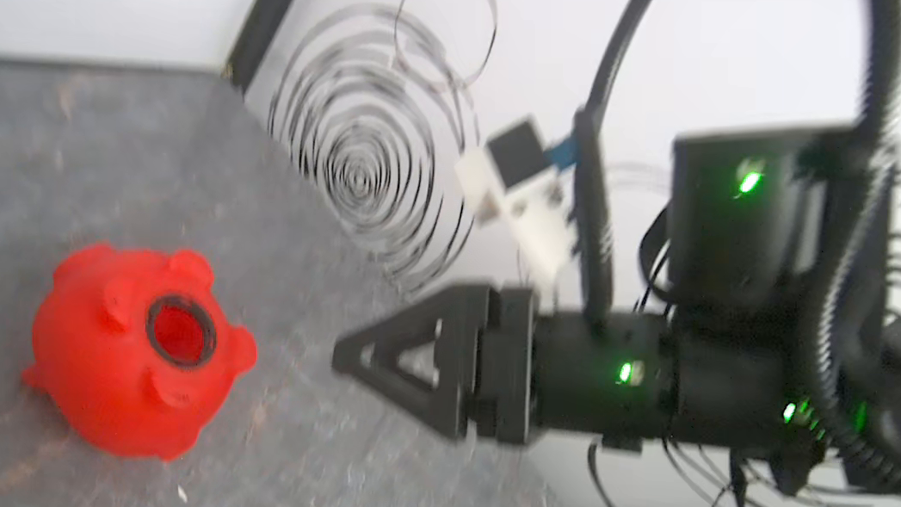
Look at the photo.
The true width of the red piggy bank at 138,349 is 11 cm.
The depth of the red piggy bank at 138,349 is 30 cm.
